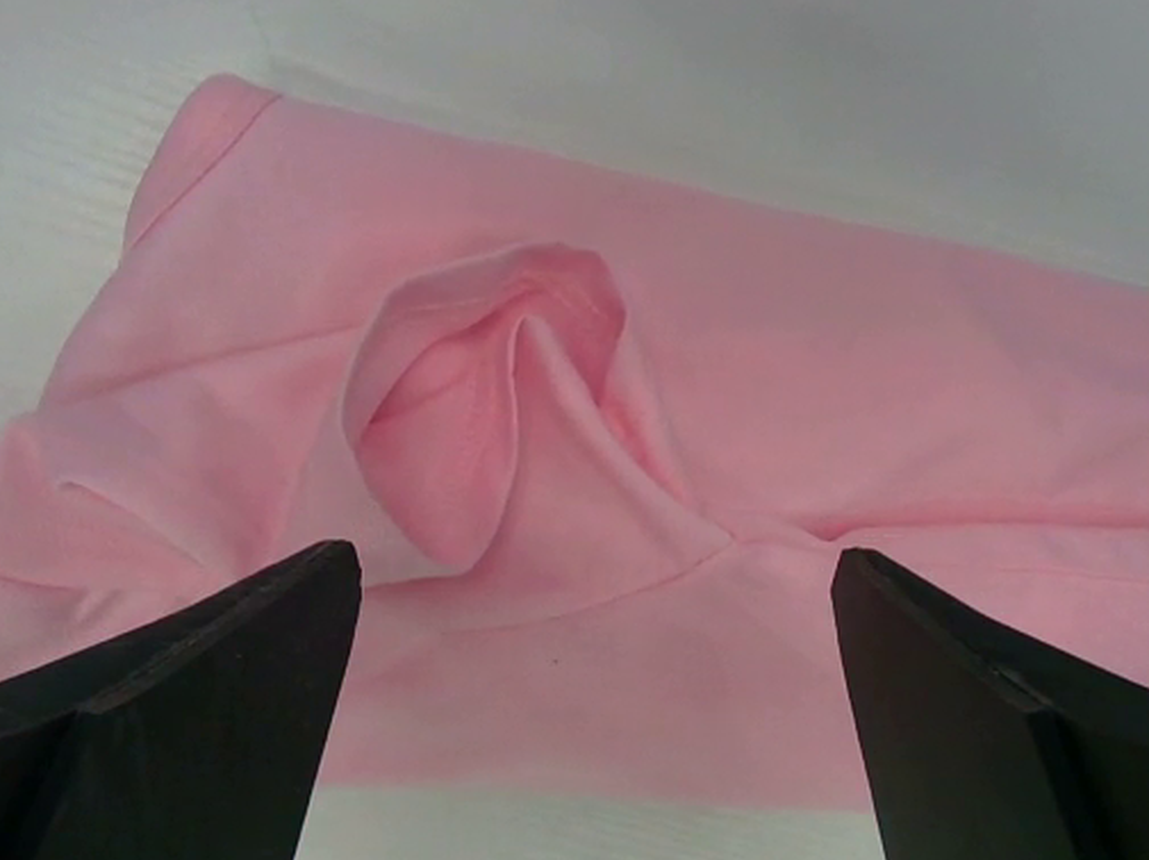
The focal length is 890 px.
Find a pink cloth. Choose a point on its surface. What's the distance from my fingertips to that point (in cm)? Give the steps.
Where the fingertips would meet: at (595, 566), depth: about 14.9 cm
Pink cloth: at (599, 410), depth: about 21.9 cm
Forward = object depth - fingertip depth = 21.9 - 14.9 = 7.0 cm
Right of the fingertips: about -0.2 cm
Down from the fingertips: about -3.0 cm
Total distance = sqrt(forward^2 + right^2 + down^2) = sqrt(7.0^2 + (-0.2)^2 + (-3.0)^2) = 7.6 cm
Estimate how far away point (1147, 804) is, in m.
0.060
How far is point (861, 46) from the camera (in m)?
0.259
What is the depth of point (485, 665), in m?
0.230
